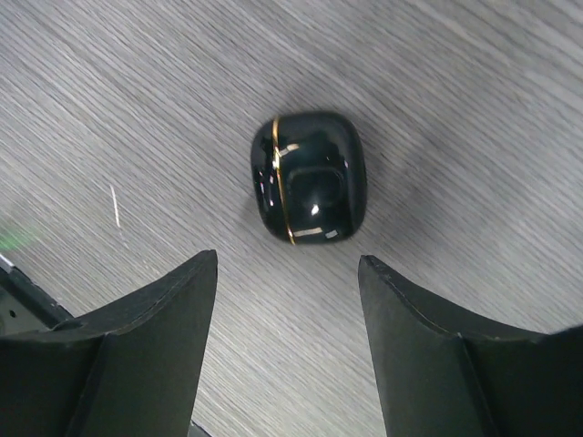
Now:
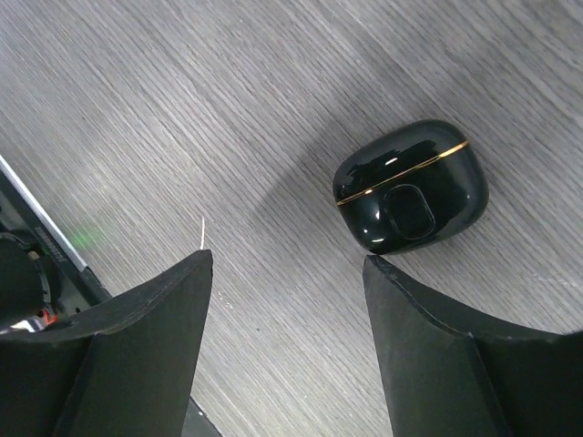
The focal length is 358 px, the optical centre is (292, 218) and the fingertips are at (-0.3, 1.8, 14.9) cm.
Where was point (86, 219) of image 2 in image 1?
[2, 217]
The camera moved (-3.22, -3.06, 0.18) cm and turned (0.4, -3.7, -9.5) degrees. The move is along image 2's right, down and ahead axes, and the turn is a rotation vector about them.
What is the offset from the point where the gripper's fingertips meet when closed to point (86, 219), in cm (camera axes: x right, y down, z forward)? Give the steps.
In image 1: (2, 217)
Lens distortion: small
Without the rotation = (2, 217) rotated by (-0.4, 3.7, 9.5) degrees = (42, 176)
Parallax in x = 42 − 86 = -44 px
Pixels from centre = 42 − 292 = -250 px
Depth = (focal length × move right − pixels from centre × move ahead) / parallax = (358 × (-3.22) − (-250) × 0.18) / (-44) = (-1152.76 − (-45)) / (-44) = -1107.76 / (-44) = 25.2 cm
Right of the camera ≈ -14.7 cm
Down from the camera ≈ 0.1 cm
From the fingertips = (right, down, depth) − fingertips = (-14.7, 0.1, 25.2) − (-0.3, 1.8, 14.9) = (-14.4, -1.7, 10.3) cm
Between the fingers? no
